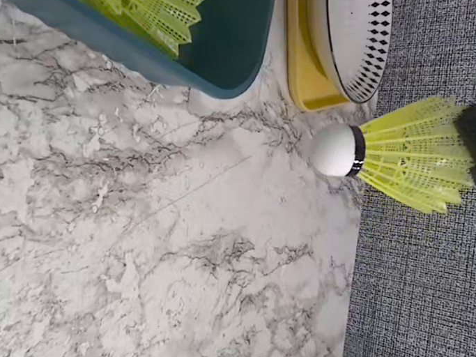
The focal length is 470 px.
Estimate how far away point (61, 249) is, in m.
0.282
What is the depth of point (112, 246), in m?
0.314
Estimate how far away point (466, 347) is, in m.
0.664
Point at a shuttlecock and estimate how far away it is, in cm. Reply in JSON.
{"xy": [405, 155], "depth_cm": 24.8}
